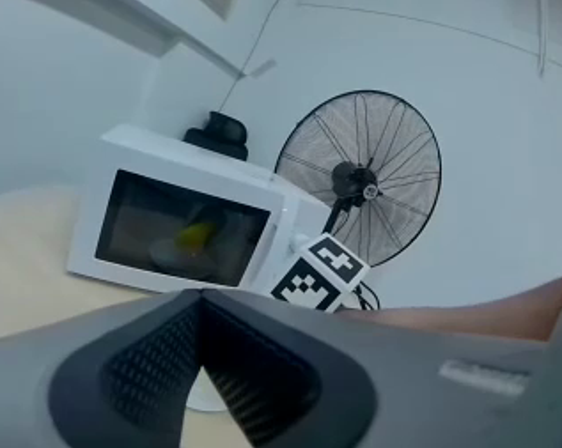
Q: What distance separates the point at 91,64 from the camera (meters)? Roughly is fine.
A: approx. 0.83m
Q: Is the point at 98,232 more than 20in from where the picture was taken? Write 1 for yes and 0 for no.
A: 0
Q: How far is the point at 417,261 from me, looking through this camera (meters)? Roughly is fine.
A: approx. 1.57m
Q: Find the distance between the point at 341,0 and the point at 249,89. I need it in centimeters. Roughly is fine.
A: approx. 91cm
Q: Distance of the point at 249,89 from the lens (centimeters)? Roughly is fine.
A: approx. 174cm
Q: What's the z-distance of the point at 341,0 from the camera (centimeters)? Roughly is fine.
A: approx. 149cm
